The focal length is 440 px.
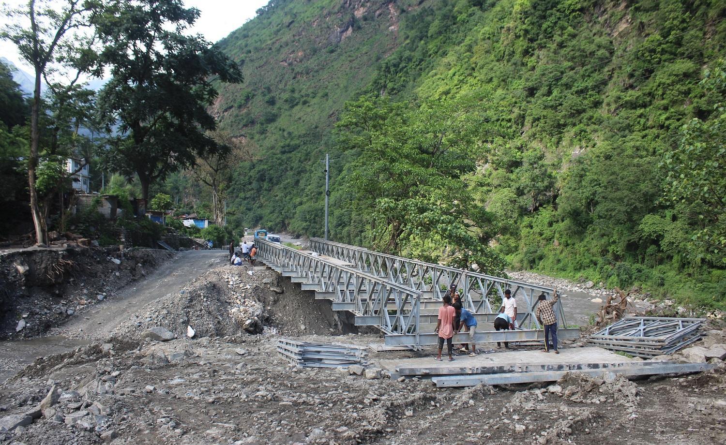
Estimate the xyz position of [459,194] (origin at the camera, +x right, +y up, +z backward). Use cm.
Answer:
(343, 99, -1577)

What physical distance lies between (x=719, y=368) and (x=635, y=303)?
17.5m

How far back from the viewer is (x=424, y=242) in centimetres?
1642

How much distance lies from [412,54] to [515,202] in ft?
170

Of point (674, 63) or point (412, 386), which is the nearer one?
point (412, 386)

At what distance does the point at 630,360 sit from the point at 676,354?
3.35 ft

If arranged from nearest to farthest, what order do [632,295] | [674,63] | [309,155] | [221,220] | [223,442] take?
1. [223,442]
2. [632,295]
3. [674,63]
4. [221,220]
5. [309,155]

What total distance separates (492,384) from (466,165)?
11.2 metres

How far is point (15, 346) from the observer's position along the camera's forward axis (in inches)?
465

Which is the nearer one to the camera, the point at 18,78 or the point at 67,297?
the point at 67,297

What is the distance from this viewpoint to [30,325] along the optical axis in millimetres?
13039

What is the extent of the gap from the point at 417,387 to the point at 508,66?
1878 inches

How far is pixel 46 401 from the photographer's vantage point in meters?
6.40

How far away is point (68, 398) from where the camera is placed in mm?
6574

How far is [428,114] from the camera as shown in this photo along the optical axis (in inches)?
670

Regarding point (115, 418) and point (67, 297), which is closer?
point (115, 418)

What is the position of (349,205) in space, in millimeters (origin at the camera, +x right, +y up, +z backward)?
(-587, 757, -19484)

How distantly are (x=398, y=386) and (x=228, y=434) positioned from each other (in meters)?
2.82

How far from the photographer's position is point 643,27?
35531 millimetres

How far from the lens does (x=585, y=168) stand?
30062 millimetres

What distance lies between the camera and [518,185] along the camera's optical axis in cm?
3566

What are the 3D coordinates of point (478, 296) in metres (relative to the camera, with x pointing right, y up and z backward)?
(3.55, -2.28, -13.59)

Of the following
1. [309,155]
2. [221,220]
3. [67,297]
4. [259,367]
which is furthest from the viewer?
[309,155]
